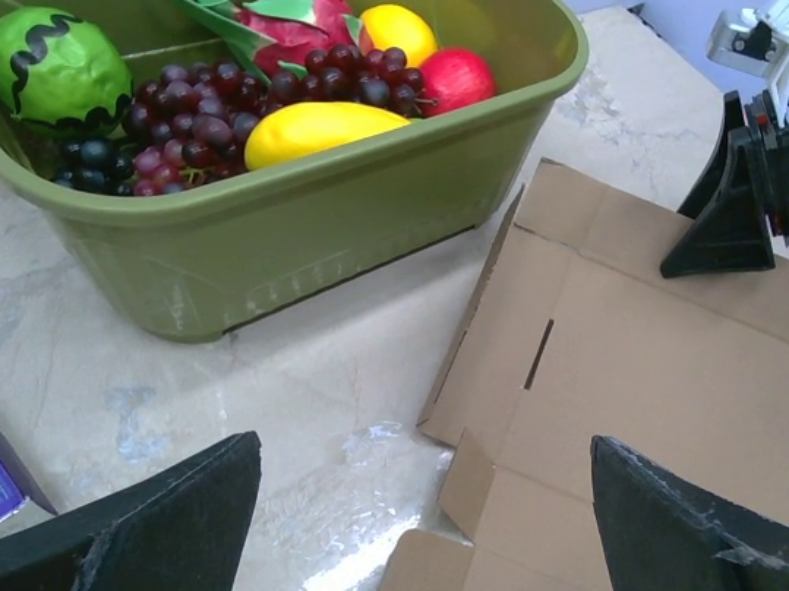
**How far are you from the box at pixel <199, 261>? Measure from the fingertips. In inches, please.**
9.0 inches

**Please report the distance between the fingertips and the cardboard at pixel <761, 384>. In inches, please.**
15.3 inches

